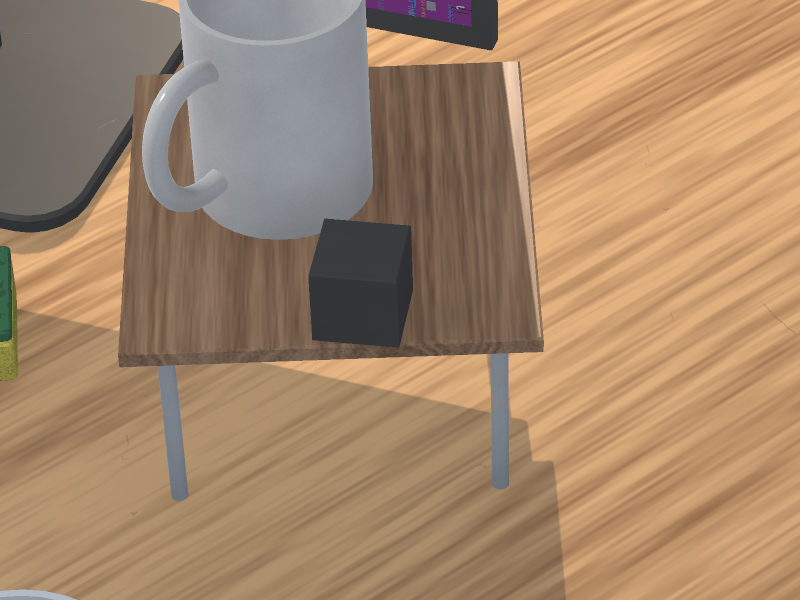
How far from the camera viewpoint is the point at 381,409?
1.331 meters

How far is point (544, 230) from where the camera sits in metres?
1.414

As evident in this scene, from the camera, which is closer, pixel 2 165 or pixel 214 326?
pixel 214 326

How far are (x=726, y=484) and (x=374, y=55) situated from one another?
0.327 meters

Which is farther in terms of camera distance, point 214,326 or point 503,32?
point 503,32

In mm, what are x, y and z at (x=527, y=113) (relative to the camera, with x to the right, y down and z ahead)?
(59, -87, 1477)

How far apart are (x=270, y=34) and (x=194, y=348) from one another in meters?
0.145

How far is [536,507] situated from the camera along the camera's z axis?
1285mm

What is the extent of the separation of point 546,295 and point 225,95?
217mm

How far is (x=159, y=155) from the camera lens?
121.5 centimetres

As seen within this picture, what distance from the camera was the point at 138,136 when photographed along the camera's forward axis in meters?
1.320

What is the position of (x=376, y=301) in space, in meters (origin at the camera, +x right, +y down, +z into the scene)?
(-0.009, 0.001, 1.203)

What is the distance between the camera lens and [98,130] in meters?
1.461

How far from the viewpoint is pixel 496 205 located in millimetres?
1280

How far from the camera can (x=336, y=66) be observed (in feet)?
4.012

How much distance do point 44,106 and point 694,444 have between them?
363mm
